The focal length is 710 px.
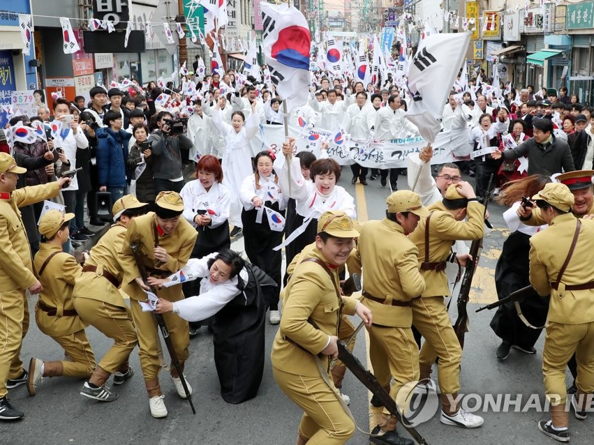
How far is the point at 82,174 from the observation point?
32.7 ft

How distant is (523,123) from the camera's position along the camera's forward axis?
1207 cm

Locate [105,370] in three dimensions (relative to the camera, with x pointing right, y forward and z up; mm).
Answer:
(-1425, 5277, -1101)

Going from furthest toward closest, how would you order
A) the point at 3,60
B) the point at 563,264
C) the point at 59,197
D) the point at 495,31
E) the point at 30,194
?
the point at 495,31 > the point at 3,60 > the point at 59,197 > the point at 30,194 > the point at 563,264

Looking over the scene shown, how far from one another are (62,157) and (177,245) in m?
3.96

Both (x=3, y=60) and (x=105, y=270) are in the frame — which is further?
(x=3, y=60)

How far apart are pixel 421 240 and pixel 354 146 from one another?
8.76m

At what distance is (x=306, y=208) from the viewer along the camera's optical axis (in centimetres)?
661

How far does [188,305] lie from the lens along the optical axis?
486cm

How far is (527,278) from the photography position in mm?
5941

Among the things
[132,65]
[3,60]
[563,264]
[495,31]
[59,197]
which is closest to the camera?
[563,264]

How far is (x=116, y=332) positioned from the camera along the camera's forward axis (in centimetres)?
530

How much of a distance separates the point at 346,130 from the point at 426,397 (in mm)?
10041

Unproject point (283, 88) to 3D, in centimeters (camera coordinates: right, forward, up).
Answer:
(-12, 632, 120)

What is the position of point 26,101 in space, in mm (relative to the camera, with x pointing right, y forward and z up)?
(-3818, 10049, 1712)

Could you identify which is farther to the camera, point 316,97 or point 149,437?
point 316,97

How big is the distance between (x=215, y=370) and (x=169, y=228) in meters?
1.52

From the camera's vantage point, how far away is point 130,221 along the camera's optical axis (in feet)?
17.3

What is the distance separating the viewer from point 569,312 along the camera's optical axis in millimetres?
4664

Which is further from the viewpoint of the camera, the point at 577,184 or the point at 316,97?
the point at 316,97

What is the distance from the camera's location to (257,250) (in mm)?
7118

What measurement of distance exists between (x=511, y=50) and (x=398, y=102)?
24.1m

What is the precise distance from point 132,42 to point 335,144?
10.00 m
